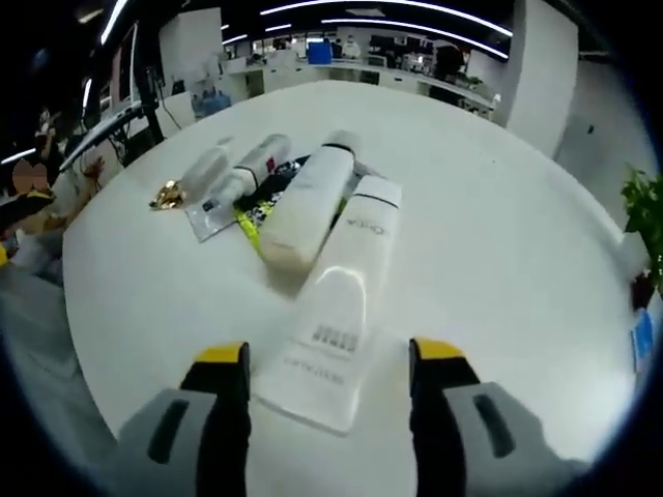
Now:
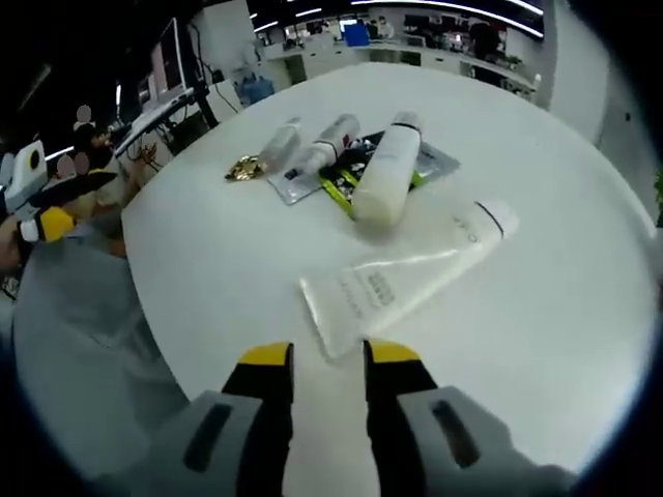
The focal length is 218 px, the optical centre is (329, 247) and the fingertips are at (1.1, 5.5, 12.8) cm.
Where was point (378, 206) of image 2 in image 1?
[286, 249]
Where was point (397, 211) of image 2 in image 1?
[311, 252]
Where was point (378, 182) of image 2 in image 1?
[287, 220]
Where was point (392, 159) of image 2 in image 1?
[310, 190]
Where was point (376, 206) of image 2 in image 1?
[284, 250]
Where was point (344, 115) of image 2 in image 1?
[273, 135]
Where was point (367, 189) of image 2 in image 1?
[273, 230]
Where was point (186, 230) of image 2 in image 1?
[110, 264]
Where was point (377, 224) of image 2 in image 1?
[288, 269]
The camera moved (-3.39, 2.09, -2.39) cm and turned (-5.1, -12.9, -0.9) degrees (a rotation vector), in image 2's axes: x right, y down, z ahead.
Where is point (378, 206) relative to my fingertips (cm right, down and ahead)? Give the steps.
Same point in image 1: (286, 249)
Lens distortion: small
With the camera's turn undone = (286, 249) rotated by (5.1, 12.9, 0.9) degrees = (336, 229)
Parallax in x = 336 - 378 = -42 px
Pixels from centre = 336 - 329 = 7 px
Depth = (focal length * move right - pixels from centre * move ahead) / parallax = (218 * (-3.39) - 7 * (-2.39)) / (-42) = (-739.02 - (-16.73)) / (-42) = -722.29 / (-42) = 17.2 cm
Right of the camera = (x - centre x) * depth / focal length = (378 - 329) * 17.2 / 218 = 3.9 cm
Down from the camera = (y - centre y) * depth / focal length = (206 - 247) * 17.2 / 218 = -3.2 cm
Offset = (right, down, depth) - fingertips = (3.9, -3.2, 17.2) - (1.1, 5.5, 12.8) = (2.8, -8.7, 4.4) cm
Between the fingers? no
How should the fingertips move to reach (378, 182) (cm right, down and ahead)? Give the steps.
Same point in image 1: (287, 220)
Lens distortion: too large to triangulate
Estimated depth ~ 16.3 cm
Right of the camera ~ 3.9 cm
Down from the camera ~ -5.1 cm
Offset = (right, down, depth) - fingertips = (3.9, -5.1, 16.3) - (1.1, 5.5, 12.8) = (2.8, -10.6, 3.5) cm
Between the fingers? no
